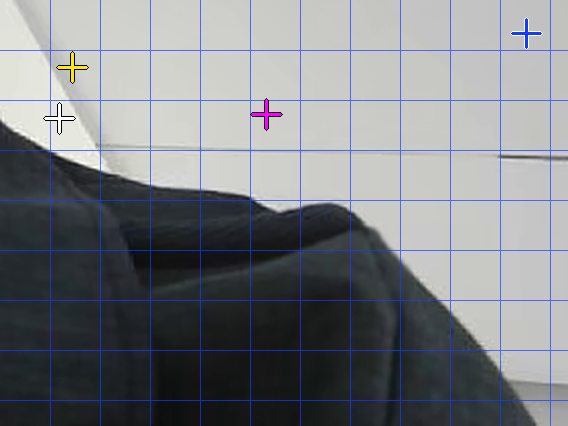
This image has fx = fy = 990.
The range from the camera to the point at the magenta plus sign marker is 51.3 cm.
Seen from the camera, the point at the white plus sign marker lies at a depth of 53.6 cm.
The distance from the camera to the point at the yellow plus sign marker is 50.6 cm.
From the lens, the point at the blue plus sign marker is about 43.0 cm away.
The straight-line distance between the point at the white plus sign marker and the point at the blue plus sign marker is 24.5 cm.
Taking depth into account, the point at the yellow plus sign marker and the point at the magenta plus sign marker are 10.1 cm apart.
